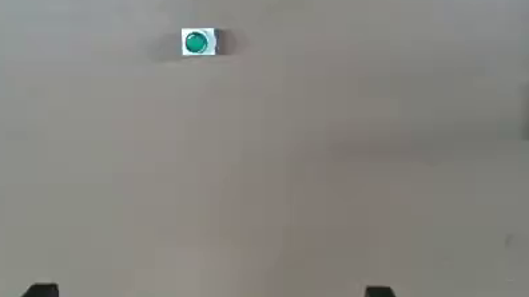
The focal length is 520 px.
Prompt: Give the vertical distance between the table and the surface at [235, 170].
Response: It's 0 millimetres up.

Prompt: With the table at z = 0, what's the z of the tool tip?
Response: I'd estimate 491 millimetres.

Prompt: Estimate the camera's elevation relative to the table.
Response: The camera is at 635 millimetres.

